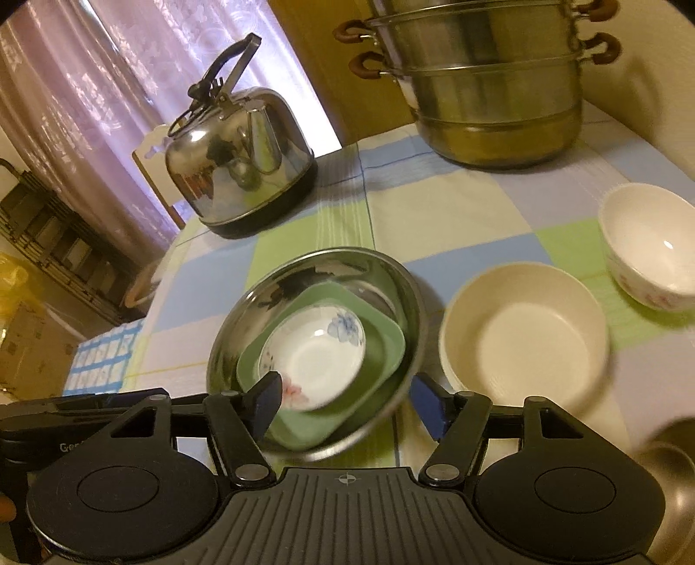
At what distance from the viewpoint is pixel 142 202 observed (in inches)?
59.39

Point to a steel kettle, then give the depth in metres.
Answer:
(239, 170), 0.411 metres

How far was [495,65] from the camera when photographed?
9.57 inches

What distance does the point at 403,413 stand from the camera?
9.17 inches

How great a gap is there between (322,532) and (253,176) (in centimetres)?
45.0

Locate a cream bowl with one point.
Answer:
(526, 335)

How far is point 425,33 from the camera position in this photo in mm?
249

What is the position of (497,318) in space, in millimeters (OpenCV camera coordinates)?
(122, 15, 242)

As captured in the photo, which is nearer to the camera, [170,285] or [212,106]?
[212,106]

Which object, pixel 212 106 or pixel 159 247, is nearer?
pixel 212 106

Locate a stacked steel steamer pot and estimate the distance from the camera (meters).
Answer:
(491, 87), 0.266 meters

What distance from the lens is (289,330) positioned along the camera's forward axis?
0.306m

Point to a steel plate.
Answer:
(261,322)

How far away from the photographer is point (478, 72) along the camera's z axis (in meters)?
0.258

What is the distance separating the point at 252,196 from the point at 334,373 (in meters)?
0.298

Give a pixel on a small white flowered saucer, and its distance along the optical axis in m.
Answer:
(313, 361), 0.288 m

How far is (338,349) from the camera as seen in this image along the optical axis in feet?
0.933

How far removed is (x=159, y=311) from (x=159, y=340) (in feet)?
0.225

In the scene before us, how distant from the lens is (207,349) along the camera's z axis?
36.3 cm

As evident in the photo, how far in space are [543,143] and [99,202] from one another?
2.134 meters

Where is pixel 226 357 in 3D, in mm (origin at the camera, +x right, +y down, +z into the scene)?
(-120, 57, 307)

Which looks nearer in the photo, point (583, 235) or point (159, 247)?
point (583, 235)

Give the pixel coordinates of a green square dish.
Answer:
(382,343)
